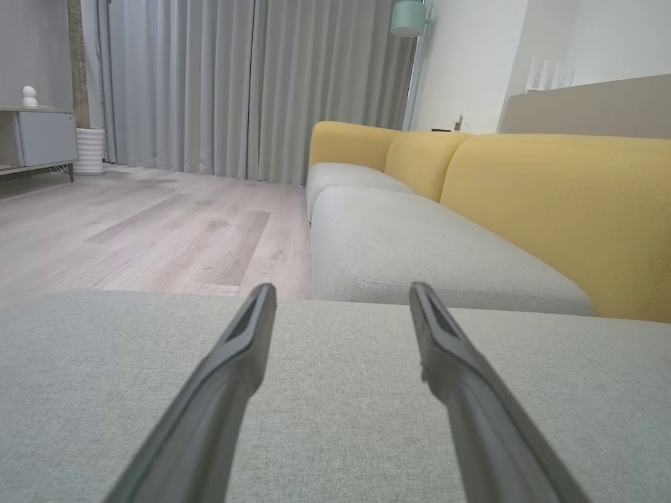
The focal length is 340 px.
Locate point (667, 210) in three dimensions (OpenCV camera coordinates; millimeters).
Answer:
(637, -79, 625)

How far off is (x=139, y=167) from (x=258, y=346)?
13.122ft

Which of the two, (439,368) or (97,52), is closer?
(439,368)

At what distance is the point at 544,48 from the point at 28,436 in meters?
2.232

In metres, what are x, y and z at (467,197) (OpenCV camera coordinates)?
(0.542, -0.222, 1.400)

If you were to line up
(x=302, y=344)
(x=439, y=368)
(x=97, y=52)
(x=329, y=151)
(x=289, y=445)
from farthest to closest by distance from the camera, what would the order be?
(x=97, y=52), (x=329, y=151), (x=302, y=344), (x=289, y=445), (x=439, y=368)

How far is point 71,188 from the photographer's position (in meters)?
2.281

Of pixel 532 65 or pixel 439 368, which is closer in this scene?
pixel 439 368

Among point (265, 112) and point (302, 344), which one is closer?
point (302, 344)

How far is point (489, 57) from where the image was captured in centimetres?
194.0

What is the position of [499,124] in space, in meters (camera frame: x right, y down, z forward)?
(0.859, -0.666, 1.792)

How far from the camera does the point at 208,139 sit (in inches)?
135.85

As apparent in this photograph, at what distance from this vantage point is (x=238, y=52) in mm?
3240

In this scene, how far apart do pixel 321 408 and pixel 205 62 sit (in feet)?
12.257

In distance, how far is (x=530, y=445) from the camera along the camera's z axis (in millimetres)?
55

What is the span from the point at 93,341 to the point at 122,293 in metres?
0.127

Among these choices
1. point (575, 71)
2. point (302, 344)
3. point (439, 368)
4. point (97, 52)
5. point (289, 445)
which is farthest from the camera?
point (97, 52)

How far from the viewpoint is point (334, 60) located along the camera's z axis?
3.335 metres

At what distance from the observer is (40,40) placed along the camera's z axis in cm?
241.7

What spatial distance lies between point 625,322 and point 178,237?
169.6 cm

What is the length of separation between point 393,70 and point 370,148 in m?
1.199

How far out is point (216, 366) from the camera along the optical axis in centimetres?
7.3

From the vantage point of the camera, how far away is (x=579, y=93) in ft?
4.174
